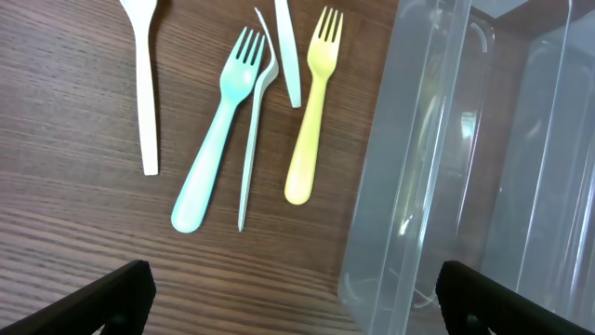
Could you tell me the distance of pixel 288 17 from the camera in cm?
24.3

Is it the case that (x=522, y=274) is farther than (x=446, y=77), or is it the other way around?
(x=522, y=274)

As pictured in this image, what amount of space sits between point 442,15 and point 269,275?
287 mm

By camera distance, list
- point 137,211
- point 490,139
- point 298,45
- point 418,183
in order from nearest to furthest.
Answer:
1. point 418,183
2. point 137,211
3. point 298,45
4. point 490,139

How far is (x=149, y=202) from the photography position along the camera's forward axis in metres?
0.22

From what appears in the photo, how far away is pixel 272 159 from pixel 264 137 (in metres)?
0.02

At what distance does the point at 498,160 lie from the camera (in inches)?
12.04

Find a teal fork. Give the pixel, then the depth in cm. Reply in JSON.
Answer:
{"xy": [212, 135], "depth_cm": 22.6}

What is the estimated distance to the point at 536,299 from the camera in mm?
320

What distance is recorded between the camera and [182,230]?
22.2cm

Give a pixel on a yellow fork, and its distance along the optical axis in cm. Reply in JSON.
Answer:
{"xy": [309, 112], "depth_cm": 24.6}

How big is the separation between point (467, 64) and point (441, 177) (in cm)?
11.4

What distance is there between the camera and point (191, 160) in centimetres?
22.7

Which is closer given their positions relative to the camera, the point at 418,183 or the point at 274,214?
the point at 418,183

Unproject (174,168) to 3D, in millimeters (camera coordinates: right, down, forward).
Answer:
(-92, 1, 224)

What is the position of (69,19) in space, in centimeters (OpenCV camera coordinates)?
(-15.7, -10.2, 20.5)

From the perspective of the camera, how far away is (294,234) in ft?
0.82

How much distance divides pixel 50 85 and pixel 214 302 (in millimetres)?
193

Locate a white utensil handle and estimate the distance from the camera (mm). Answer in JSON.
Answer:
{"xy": [144, 85], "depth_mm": 214}

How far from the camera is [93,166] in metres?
0.21

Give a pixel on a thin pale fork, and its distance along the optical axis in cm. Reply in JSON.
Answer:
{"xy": [253, 140], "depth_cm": 23.5}
